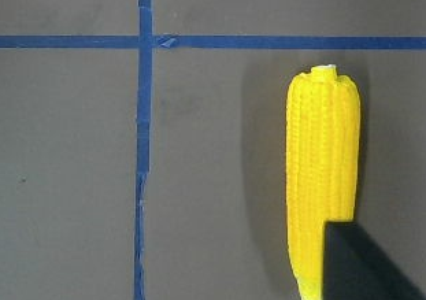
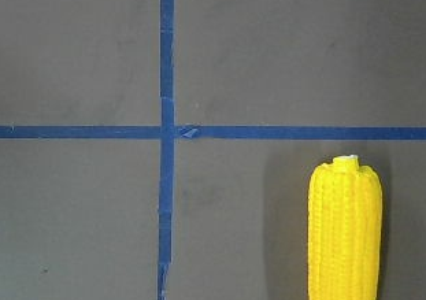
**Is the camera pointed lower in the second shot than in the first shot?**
no

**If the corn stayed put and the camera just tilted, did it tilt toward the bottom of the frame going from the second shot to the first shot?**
yes

